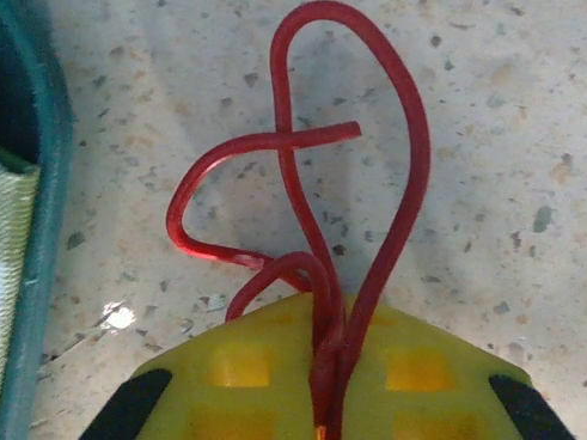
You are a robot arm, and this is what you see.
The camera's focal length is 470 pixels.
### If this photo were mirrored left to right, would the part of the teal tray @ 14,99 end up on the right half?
yes

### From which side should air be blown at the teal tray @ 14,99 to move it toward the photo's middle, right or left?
left

